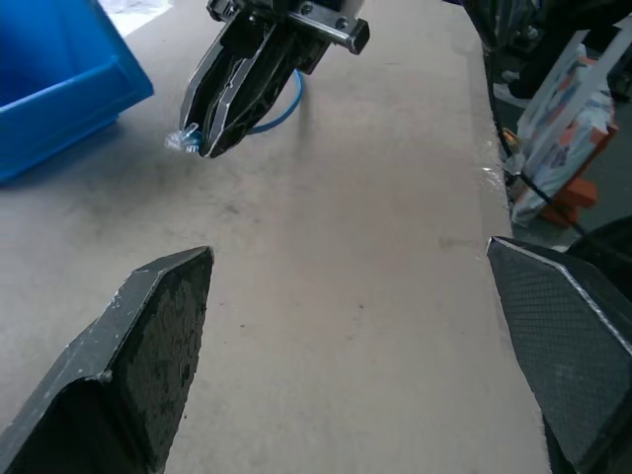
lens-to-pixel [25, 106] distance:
0.208m
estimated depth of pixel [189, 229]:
0.219m
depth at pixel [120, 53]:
0.226m
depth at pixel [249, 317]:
0.186m
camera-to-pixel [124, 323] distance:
0.063m
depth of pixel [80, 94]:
0.225m
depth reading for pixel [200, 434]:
0.149m
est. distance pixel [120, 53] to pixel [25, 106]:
0.059m
